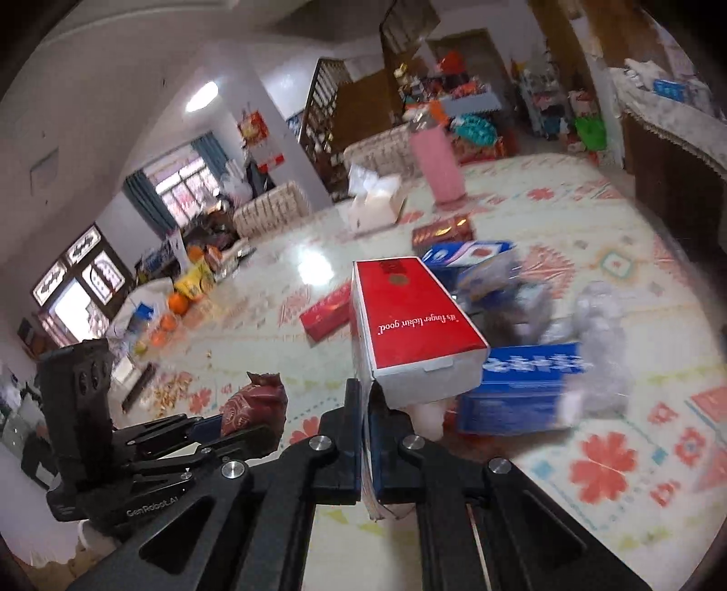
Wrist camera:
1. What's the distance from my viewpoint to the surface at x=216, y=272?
around 88.5 cm
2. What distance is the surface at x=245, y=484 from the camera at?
around 6.2 cm
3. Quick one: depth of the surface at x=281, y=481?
around 6.3 cm
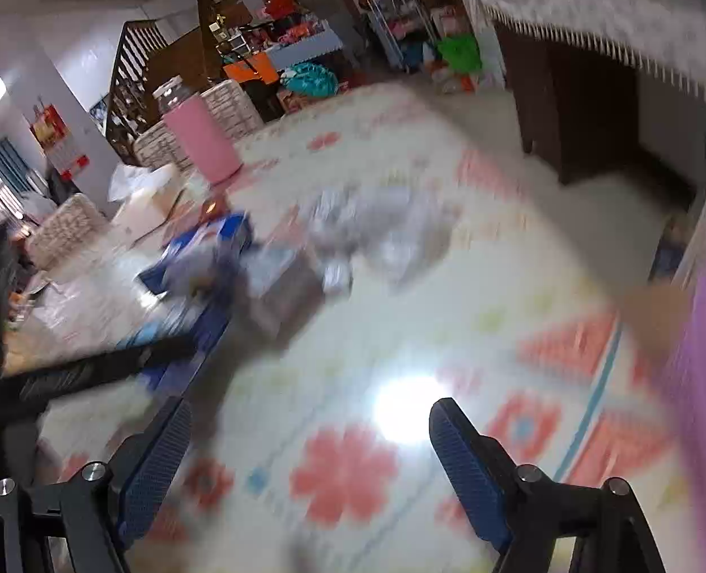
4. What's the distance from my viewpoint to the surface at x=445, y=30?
around 262.1 cm
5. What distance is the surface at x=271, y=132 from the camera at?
around 59.6 cm
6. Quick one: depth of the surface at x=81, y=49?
around 296.6 cm
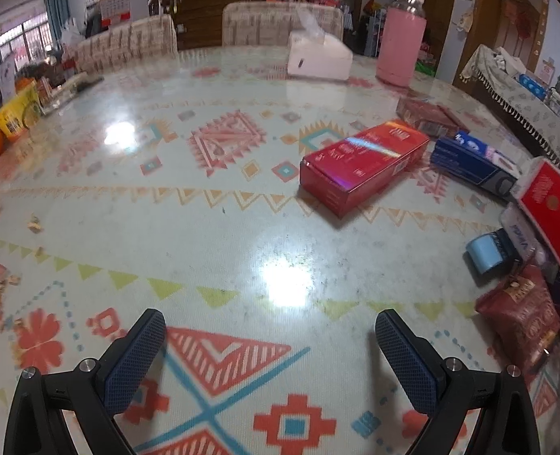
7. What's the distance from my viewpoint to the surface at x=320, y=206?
around 16.4 cm
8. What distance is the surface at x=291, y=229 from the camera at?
around 15.1 cm
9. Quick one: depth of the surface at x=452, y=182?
around 19.5 cm
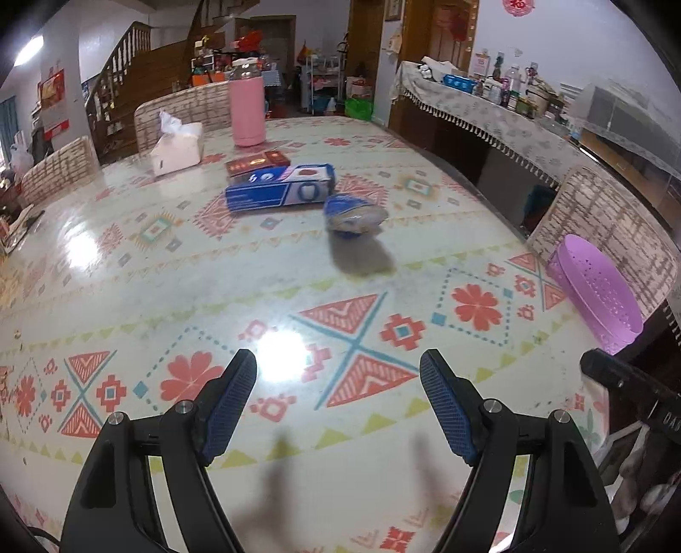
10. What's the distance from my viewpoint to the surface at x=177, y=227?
around 26.9 cm
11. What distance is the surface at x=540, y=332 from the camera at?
around 20.0 cm
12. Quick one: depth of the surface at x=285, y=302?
around 21.0 cm
